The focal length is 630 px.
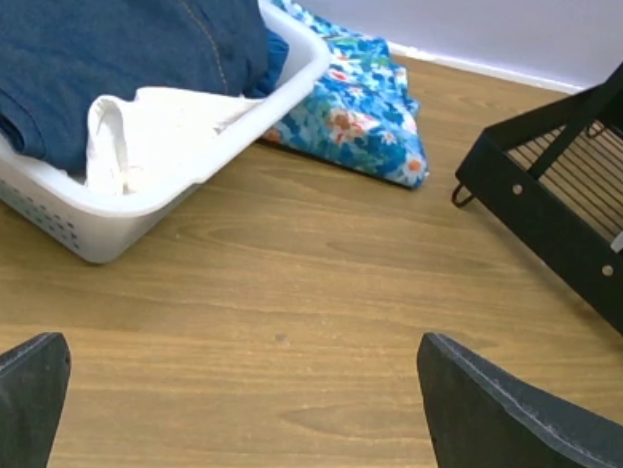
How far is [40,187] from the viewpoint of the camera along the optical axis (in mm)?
317

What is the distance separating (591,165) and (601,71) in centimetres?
19.2

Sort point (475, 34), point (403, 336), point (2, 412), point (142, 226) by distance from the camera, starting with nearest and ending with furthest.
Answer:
point (2, 412) < point (142, 226) < point (403, 336) < point (475, 34)

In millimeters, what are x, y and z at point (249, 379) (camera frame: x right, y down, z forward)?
(-40, 94, 397)

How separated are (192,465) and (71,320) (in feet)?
0.390

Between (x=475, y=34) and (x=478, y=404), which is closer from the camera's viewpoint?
(x=478, y=404)

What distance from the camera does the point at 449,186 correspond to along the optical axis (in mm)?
606

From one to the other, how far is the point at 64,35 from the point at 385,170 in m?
0.287

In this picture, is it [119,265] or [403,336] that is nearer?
[119,265]

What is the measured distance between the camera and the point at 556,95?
809 mm

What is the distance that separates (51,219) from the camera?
0.381m

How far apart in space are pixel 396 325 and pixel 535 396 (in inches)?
14.57

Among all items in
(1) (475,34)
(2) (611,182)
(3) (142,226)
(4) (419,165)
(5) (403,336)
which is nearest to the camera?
(3) (142,226)

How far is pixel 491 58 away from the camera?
799 millimetres

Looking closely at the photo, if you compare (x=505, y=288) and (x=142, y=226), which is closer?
(x=142, y=226)

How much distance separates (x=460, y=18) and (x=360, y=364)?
49.1 cm

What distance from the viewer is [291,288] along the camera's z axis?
0.458 m

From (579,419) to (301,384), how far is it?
0.326 meters

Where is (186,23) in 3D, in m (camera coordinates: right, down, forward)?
(-0.084, -0.140, 0.418)

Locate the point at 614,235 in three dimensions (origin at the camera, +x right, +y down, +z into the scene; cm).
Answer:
(29.8, 0.2, 63.7)

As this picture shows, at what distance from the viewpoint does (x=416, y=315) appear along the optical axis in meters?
0.481

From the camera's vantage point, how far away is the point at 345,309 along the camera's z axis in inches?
18.16

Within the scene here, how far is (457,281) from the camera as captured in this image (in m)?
0.522
